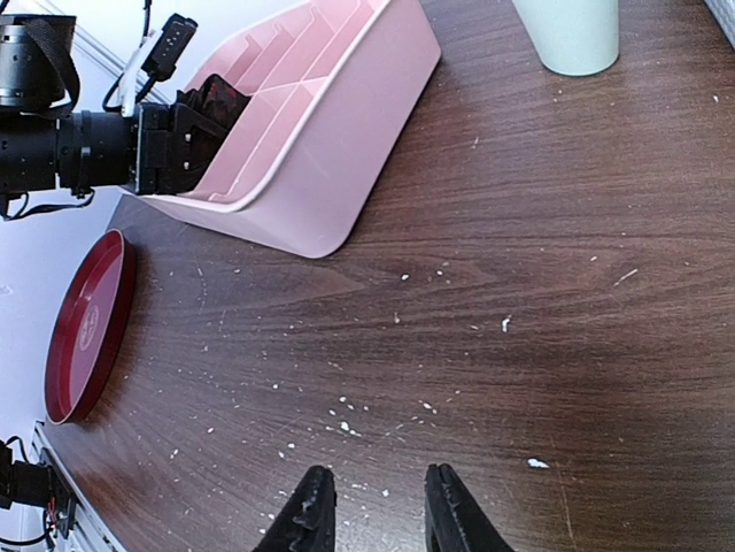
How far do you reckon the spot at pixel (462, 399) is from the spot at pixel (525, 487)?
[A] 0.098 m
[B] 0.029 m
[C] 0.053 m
[C] 0.053 m
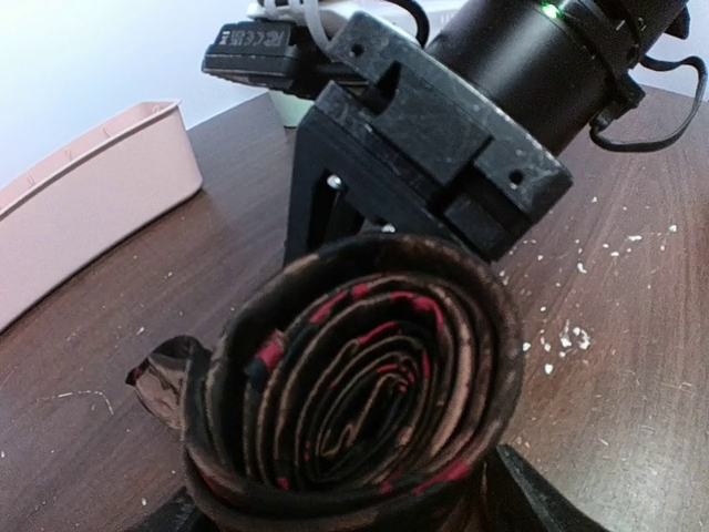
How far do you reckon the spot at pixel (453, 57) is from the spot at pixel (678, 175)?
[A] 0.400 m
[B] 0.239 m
[B] 0.239 m
